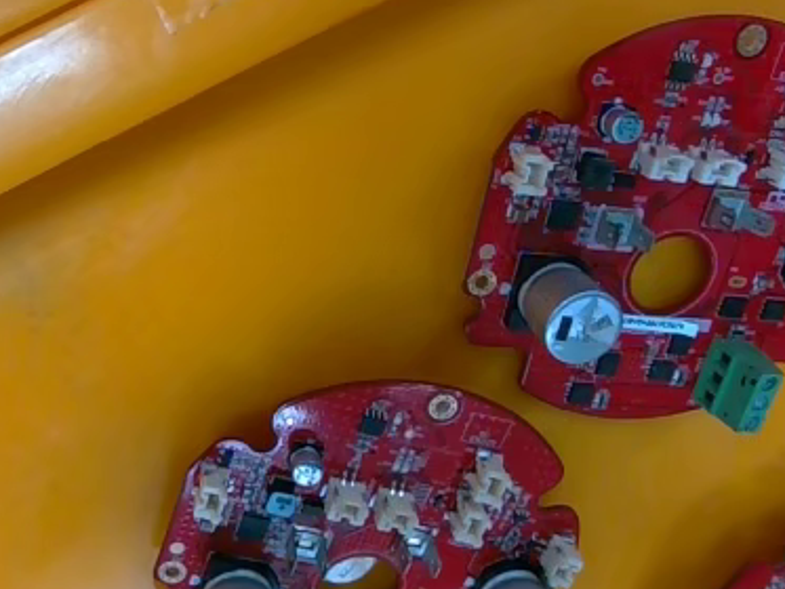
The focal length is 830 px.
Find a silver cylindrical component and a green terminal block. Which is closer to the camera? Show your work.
Silver cylindrical component: pixel (567, 310), depth ≈ 15.9 cm
Green terminal block: pixel (737, 386), depth ≈ 18.1 cm
Comparison: 15.9 < 18.1
Closer to the camera: silver cylindrical component
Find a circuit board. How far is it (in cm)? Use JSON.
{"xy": [714, 129], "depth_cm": 16.4}
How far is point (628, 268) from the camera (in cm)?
17.6
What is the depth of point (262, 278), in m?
0.171
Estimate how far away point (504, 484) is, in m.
0.171
